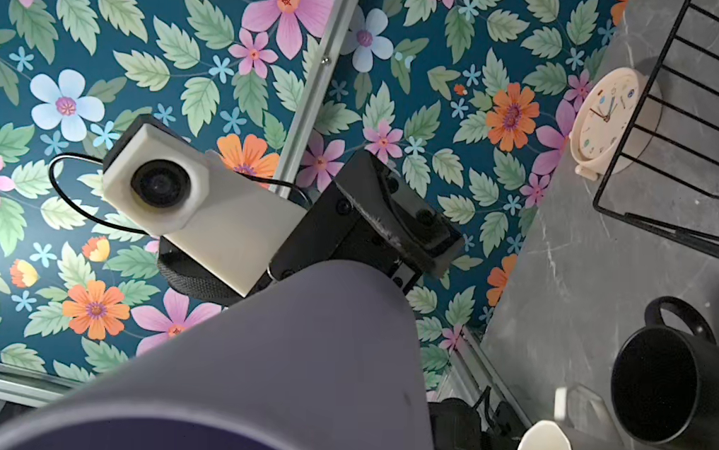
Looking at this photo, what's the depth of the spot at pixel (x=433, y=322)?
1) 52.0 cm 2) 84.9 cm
2
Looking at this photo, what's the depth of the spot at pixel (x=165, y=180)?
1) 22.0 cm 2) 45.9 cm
1
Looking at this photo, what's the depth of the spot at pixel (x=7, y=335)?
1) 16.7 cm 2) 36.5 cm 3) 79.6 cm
3
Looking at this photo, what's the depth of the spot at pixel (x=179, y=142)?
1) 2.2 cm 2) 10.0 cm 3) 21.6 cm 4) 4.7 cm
3
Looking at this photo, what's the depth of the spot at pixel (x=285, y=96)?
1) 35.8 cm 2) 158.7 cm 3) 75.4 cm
3
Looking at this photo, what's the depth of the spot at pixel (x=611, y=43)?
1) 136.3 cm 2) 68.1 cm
2
